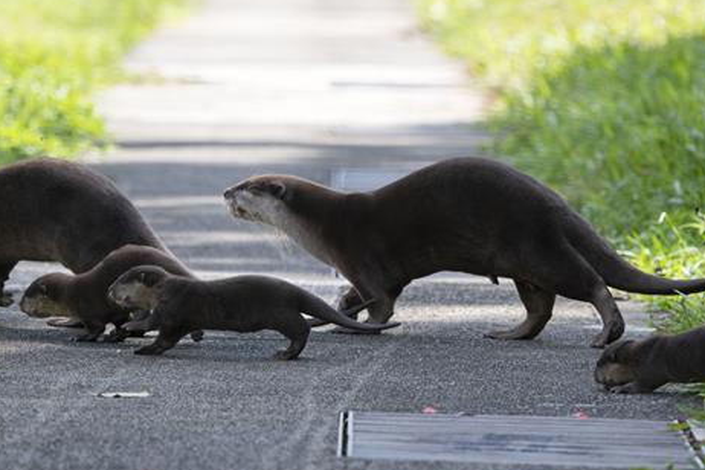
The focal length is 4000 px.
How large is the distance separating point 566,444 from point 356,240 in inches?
164

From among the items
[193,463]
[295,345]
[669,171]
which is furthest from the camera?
[669,171]

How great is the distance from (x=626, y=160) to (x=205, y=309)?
315 inches

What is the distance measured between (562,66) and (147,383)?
1924 cm

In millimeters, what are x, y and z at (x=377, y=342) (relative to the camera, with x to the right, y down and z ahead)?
(105, 448, 16629)

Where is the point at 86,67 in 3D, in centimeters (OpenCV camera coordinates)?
(-242, -152, 3630)

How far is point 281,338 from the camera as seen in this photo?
17.0 metres

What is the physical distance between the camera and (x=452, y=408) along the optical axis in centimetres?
1404

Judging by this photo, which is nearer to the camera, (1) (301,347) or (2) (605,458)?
(2) (605,458)

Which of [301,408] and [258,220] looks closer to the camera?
[301,408]

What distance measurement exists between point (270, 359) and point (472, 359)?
0.80m

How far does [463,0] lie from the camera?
51.1 m

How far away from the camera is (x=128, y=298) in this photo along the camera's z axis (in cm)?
1585

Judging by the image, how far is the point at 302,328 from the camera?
620 inches

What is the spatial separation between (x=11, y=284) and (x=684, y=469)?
24.2ft

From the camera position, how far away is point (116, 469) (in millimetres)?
12152

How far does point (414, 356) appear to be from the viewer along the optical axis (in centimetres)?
1600

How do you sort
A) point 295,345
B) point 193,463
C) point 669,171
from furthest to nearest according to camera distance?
point 669,171, point 295,345, point 193,463

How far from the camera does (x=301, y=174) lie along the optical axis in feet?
83.7

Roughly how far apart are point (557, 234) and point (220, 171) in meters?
10.2

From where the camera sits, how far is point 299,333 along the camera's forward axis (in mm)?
15761

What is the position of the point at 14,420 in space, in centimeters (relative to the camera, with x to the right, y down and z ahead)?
(-114, 62, 1339)

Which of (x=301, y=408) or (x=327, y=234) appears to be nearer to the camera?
(x=301, y=408)
